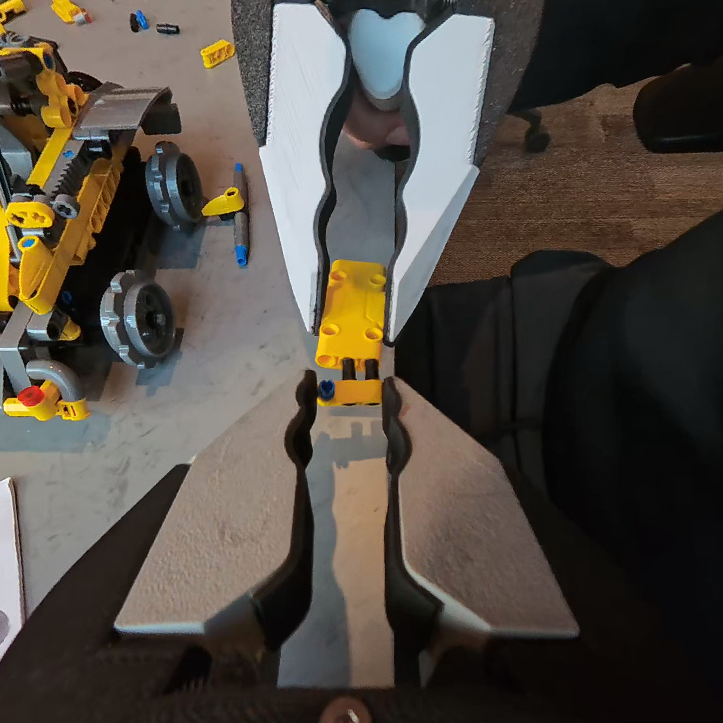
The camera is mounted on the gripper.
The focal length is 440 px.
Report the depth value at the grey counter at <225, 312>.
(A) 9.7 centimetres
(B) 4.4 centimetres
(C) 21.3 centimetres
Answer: C
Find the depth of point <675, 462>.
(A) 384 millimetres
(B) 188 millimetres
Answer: B
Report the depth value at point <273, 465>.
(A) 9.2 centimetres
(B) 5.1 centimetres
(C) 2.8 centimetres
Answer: A
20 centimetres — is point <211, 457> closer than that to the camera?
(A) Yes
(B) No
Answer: A
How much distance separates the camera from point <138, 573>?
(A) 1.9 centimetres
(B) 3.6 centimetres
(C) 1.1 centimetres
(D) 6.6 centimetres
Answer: D
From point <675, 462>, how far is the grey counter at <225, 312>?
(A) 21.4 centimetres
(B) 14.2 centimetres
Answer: A
